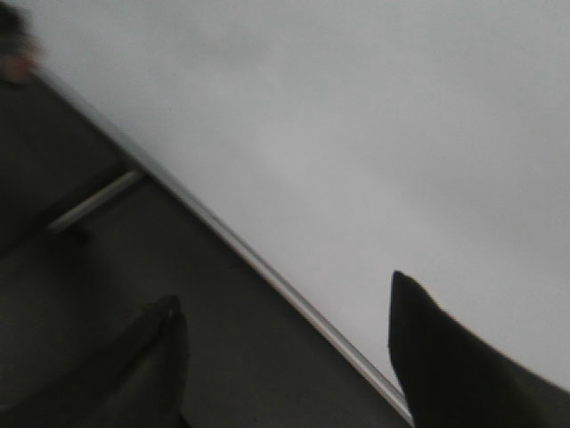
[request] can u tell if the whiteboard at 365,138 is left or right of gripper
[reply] Right!
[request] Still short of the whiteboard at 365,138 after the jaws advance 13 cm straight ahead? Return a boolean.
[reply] true
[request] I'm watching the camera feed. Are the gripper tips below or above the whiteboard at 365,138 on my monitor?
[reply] Below
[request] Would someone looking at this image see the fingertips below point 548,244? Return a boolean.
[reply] True
